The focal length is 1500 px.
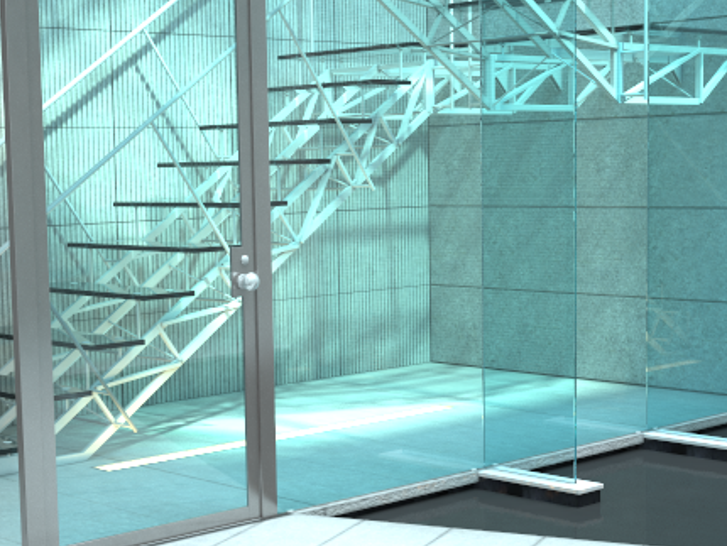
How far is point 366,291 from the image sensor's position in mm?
4656

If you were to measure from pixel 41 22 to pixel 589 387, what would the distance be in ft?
8.45

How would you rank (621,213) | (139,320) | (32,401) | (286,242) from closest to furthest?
(32,401)
(139,320)
(286,242)
(621,213)

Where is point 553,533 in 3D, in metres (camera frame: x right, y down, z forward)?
(0.56, 0.77, 4.43)

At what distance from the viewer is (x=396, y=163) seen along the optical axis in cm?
473

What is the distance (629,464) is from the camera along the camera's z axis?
5429 millimetres

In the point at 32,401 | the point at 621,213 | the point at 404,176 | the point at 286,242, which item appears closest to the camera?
the point at 32,401

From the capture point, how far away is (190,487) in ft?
13.8

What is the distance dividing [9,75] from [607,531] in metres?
2.16

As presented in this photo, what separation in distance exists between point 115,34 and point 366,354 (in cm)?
131

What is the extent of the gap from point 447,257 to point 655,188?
1130 millimetres

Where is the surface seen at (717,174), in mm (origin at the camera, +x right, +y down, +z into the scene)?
(1262, -348, 5470)

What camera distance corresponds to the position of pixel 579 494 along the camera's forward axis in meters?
4.73

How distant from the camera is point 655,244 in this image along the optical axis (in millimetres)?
5674

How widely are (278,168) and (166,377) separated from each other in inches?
28.1

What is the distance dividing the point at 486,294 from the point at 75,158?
1.68m

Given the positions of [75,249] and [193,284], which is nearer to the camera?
[75,249]

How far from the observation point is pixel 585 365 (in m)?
5.46

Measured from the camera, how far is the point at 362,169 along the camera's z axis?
462 centimetres

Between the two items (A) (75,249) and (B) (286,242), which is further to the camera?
(B) (286,242)

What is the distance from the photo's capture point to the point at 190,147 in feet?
13.6

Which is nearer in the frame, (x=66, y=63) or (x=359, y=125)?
(x=66, y=63)

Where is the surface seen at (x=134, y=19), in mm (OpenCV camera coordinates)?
(-613, -677, 3999)
